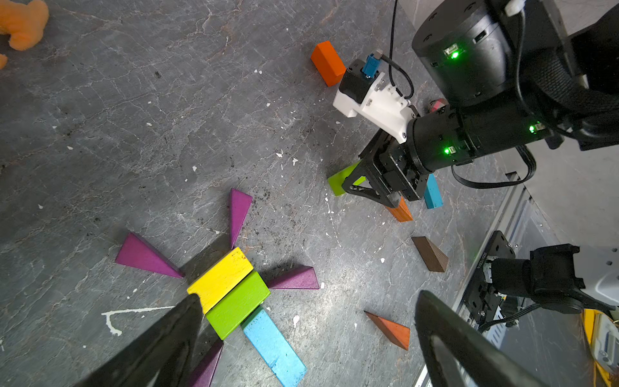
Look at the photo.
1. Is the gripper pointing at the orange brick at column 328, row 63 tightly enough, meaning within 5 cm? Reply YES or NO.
NO
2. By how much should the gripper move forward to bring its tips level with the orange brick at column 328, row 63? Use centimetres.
34 cm
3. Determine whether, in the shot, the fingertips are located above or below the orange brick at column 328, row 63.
below
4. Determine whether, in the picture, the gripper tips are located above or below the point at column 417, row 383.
above
